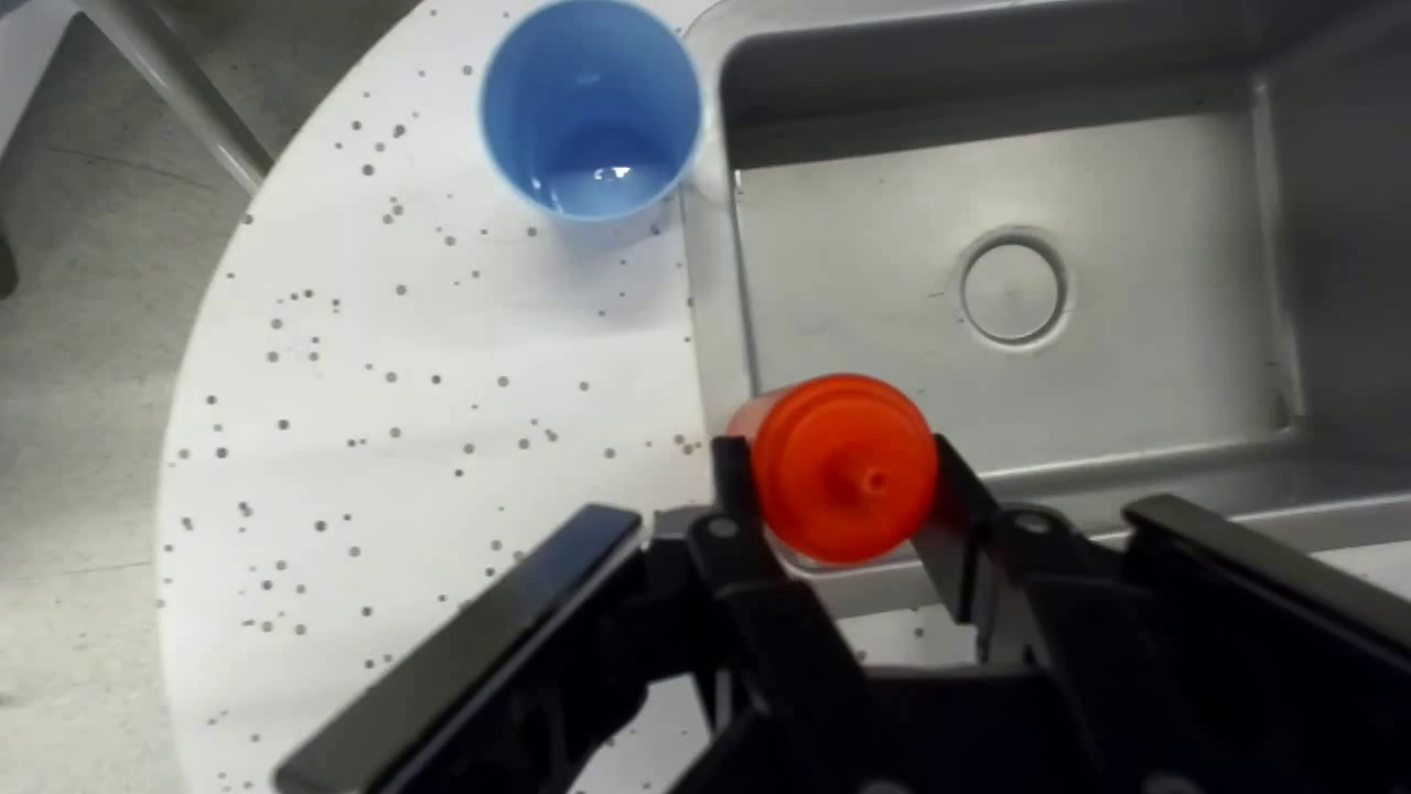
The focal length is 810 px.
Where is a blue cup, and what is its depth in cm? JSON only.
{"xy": [590, 95], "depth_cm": 22.0}
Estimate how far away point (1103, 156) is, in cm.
30.5
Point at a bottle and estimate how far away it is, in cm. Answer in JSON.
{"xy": [835, 431], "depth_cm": 14.8}
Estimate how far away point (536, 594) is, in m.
0.10
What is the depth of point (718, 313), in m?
0.24
